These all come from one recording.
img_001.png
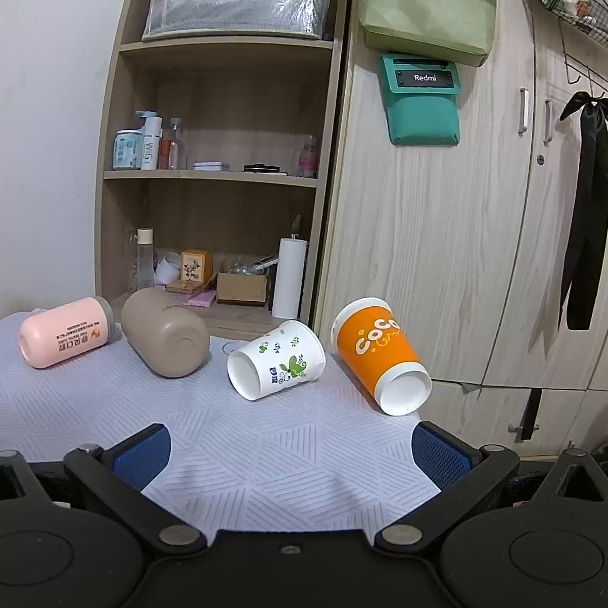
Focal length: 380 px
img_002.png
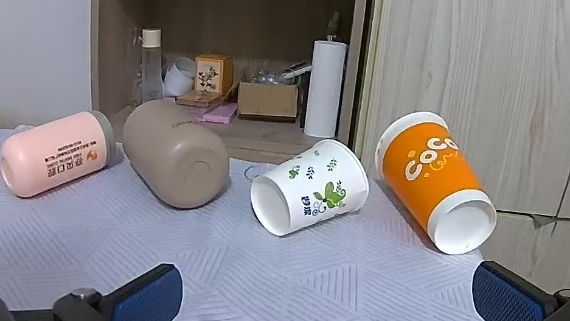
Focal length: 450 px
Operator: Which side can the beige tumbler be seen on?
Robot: Left
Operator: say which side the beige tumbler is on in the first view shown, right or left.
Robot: Left
